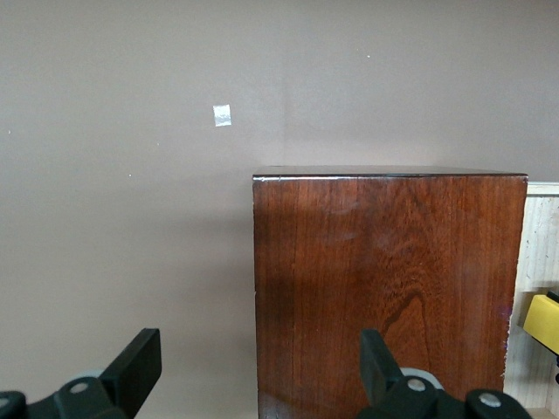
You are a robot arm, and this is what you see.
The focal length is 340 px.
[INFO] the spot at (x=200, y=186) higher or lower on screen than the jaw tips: higher
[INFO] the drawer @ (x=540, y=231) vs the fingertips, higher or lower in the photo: higher
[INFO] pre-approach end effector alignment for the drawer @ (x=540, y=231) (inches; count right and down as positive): (13.1, -0.7)
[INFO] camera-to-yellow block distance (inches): 15.3
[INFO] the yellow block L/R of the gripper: right
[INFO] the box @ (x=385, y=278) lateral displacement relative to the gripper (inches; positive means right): 4.3
